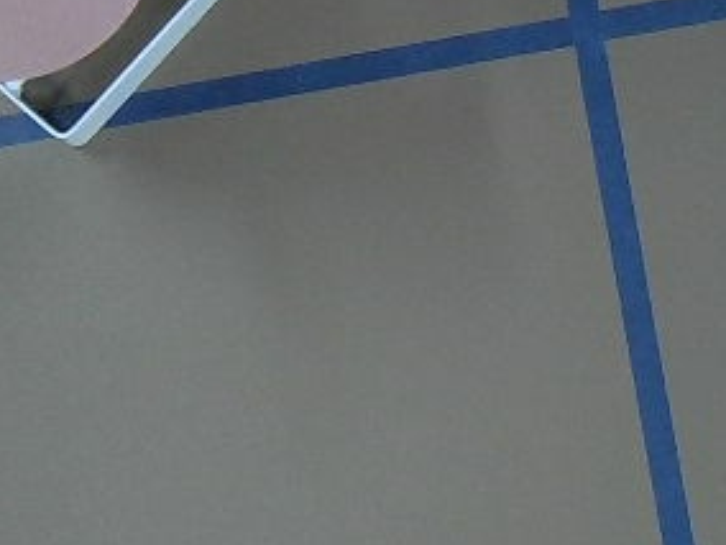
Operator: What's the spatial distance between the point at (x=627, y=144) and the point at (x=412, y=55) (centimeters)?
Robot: Around 7.6 centimeters.
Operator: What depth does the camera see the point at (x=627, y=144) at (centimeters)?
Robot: Around 38.2 centimeters.
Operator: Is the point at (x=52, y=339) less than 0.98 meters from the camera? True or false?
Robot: True.
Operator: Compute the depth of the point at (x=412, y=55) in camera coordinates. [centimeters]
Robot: Around 39.1 centimeters.
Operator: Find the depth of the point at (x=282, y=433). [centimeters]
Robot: Around 38.5 centimeters.
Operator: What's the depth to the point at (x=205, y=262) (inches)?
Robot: Around 15.4 inches.
